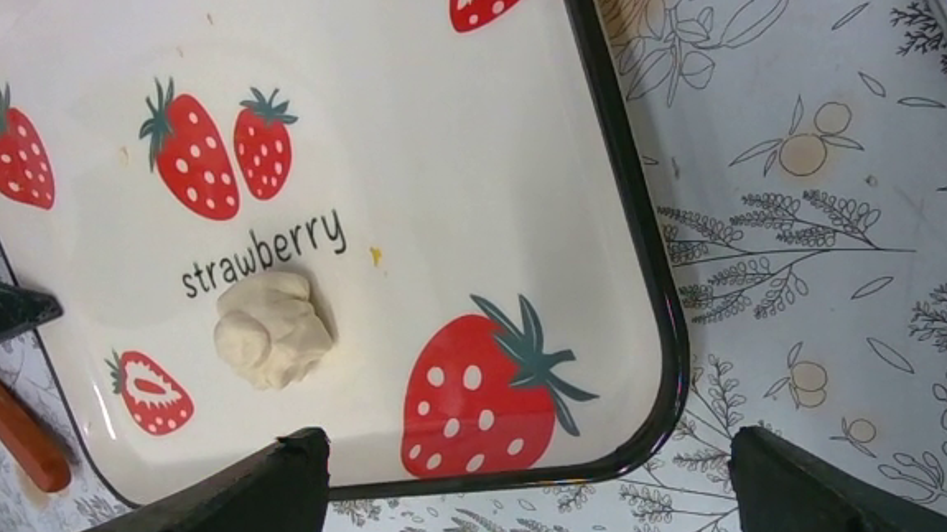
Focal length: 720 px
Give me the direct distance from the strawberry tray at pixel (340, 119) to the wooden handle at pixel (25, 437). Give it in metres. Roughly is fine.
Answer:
0.33 metres
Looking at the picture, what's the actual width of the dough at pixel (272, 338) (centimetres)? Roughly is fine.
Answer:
4 centimetres
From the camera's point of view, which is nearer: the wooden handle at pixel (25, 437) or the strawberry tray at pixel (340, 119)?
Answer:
The strawberry tray
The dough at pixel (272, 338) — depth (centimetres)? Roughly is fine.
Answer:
27 centimetres
